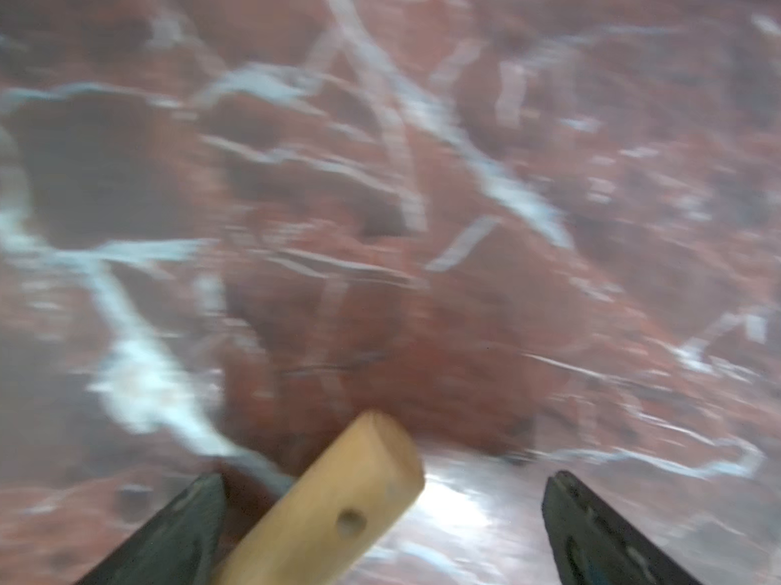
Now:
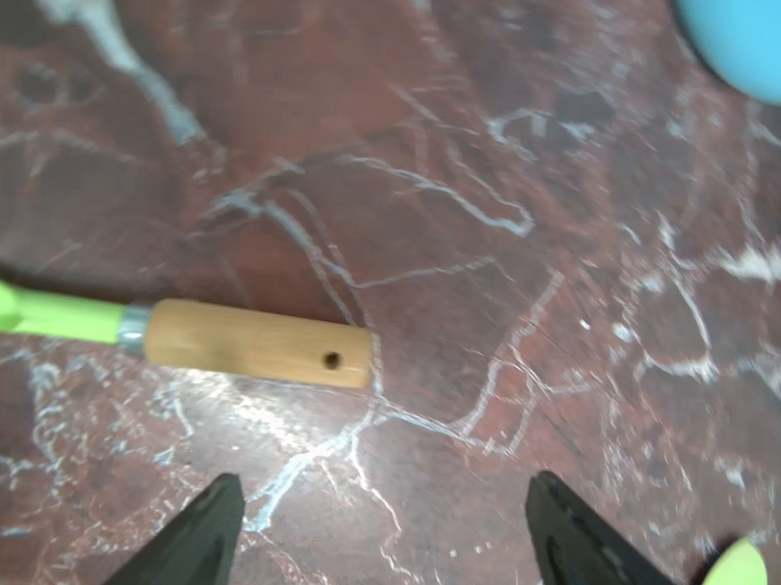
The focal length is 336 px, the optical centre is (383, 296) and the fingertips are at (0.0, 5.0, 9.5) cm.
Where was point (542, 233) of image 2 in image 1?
[779, 462]
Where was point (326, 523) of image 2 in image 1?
out of view
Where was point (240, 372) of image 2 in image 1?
out of view
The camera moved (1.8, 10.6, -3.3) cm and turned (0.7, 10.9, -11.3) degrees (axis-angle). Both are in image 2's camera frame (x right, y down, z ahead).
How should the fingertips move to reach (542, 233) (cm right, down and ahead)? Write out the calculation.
Match in image 1: (779, 462)
Lens distortion: small
With the camera's turn undone = (779, 462) rotated by (-0.7, -10.9, 11.3) degrees = (624, 497)
Disparity in y = 497 - 233 = 264 px
Pixels from centre = 497 - 296 = 201 px
Depth = (focal length * move down - pixels from centre * move ahead) / disparity = (336 * 10.6 - 201 * (-3.3)) / 264 = (3561.6 - (-663.3)) / 264 = 4224.9 / 264 = 16.0 cm
Right of the camera ~ 7.6 cm
Down from the camera ~ -2.8 cm
From the fingertips = (right, down, depth) - fingertips = (7.6, -2.8, 16.0) - (0.0, 5.0, 9.5) = (7.6, -7.8, 6.5) cm
Would the fingertips close on that exact spot? no
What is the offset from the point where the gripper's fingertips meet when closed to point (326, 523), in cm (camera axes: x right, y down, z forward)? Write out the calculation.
Match in image 1: out of view, so can't triangulate
Depth by eye ~ 16.4 cm
Right of the camera ~ -2.8 cm
Down from the camera ~ 10.5 cm
From the fingertips = (right, down, depth) - fingertips = (-2.8, 10.5, 16.4) - (0.0, 5.0, 9.5) = (-2.8, 5.5, 6.9) cm
Would the fingertips close on that exact spot? no
